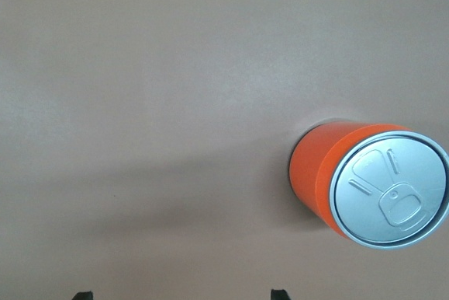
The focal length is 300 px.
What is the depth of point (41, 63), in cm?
58.2
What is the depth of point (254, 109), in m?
0.582
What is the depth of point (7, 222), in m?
0.666
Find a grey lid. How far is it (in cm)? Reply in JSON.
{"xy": [389, 200], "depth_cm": 39.9}
